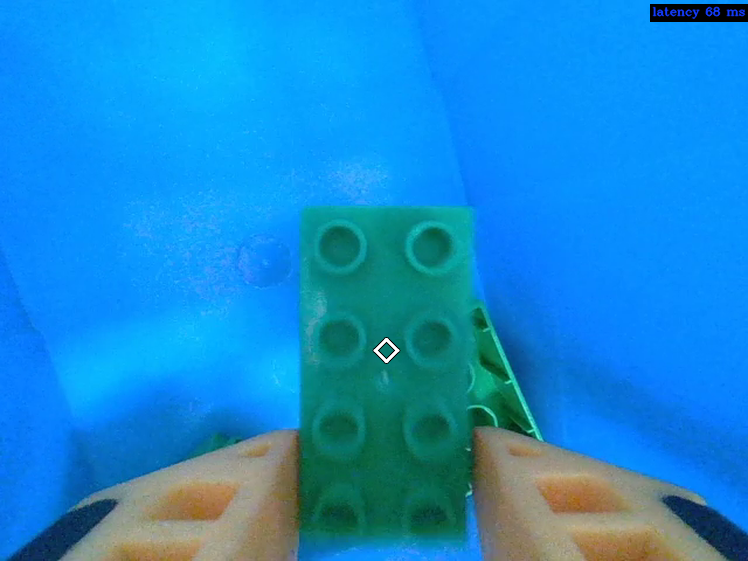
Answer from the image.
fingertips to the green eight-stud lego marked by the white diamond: 25 millimetres.
